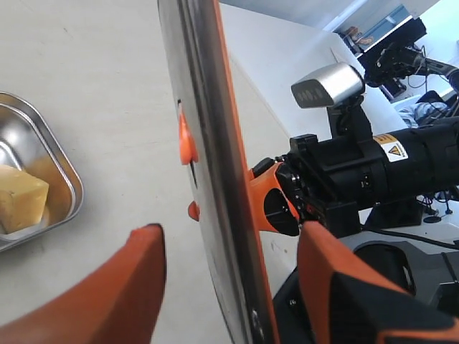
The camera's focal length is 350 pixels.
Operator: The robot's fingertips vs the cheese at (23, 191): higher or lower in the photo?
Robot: Lower
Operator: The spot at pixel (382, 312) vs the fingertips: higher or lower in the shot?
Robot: Lower
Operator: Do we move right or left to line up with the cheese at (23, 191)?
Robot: Left
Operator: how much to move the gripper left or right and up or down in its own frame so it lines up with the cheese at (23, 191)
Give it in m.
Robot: Left 0.187m, then down 0.072m
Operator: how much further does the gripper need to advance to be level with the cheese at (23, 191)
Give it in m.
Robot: 0.189m
